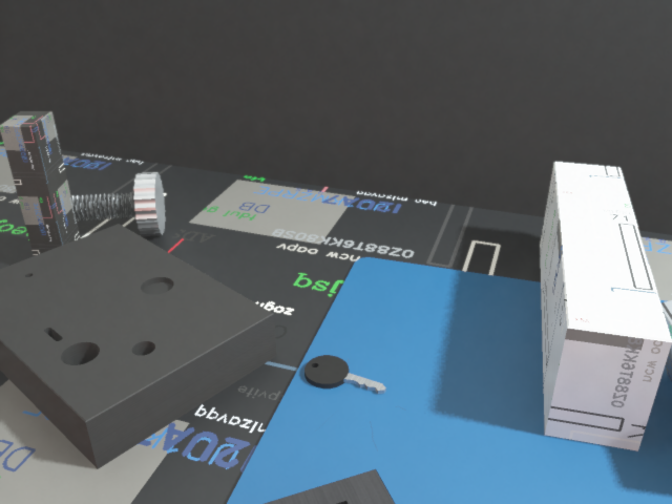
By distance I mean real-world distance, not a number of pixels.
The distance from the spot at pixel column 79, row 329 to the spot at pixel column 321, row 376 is 13.3 cm.
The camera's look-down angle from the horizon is 30°.
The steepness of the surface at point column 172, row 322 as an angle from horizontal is 0°.
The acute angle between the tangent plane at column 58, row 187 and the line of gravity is 0°.
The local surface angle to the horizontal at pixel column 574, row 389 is 90°.
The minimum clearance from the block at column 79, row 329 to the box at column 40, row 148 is 1.6 cm.
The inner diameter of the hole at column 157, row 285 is 1.9 cm.
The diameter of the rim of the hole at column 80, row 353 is 1.9 cm.
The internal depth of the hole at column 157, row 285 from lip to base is 0.4 cm.
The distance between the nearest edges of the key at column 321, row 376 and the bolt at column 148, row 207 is 18.3 cm.
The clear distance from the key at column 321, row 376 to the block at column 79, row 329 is 2.3 cm.
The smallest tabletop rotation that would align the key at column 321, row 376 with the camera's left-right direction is 9°.
